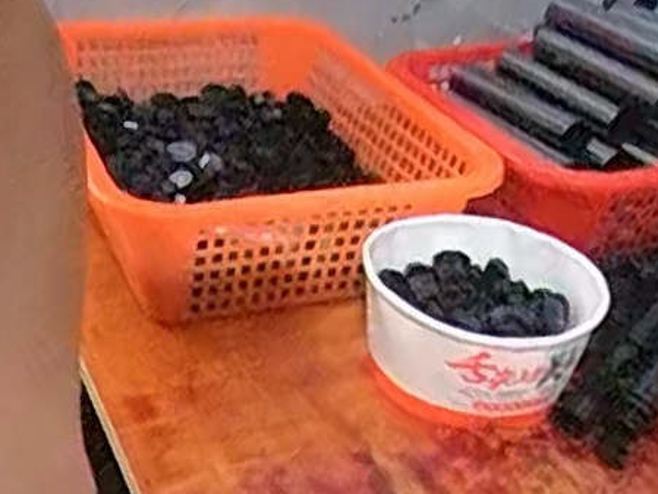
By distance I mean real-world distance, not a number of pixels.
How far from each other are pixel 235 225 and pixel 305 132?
26.3cm

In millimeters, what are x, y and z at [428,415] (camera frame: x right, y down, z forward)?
(53, 89, 533)

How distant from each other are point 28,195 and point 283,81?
0.52m

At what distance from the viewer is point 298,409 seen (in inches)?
20.85

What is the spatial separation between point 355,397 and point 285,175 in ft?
0.91

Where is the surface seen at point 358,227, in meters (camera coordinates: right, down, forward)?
(0.017, -0.011, 0.587)

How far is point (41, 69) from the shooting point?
364mm

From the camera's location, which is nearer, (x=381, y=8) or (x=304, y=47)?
(x=304, y=47)

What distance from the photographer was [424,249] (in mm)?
602

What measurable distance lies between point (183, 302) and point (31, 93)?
0.23 meters

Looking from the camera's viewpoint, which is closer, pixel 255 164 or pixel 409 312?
pixel 409 312

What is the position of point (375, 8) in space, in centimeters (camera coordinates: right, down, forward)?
(4.4, -22.7, 96.4)

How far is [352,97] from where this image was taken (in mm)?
772

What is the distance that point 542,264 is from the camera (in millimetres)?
583

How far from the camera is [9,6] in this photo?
0.36 metres

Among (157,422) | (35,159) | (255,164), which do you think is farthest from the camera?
(255,164)

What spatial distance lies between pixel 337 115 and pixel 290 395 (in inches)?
12.31

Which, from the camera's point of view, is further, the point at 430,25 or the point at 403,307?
the point at 430,25

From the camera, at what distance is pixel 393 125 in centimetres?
71.8

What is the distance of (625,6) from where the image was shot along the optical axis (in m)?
0.81

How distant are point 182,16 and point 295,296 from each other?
0.34 meters

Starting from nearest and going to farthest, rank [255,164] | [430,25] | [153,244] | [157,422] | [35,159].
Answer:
[35,159], [157,422], [153,244], [255,164], [430,25]

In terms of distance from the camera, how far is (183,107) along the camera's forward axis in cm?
80.5
